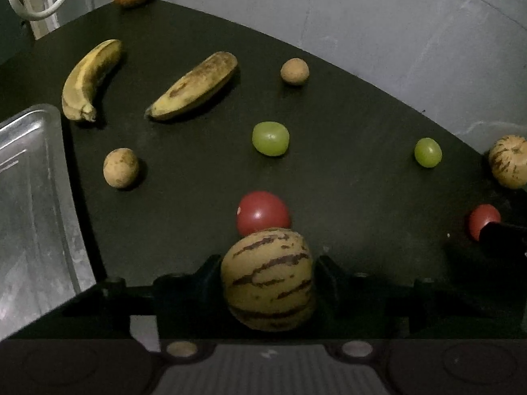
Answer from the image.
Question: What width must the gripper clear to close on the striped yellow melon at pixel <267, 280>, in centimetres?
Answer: approximately 4.1 cm

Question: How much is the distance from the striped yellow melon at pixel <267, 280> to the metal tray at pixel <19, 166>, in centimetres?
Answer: approximately 24.4 cm

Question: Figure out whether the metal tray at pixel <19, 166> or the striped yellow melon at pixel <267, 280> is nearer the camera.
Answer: the striped yellow melon

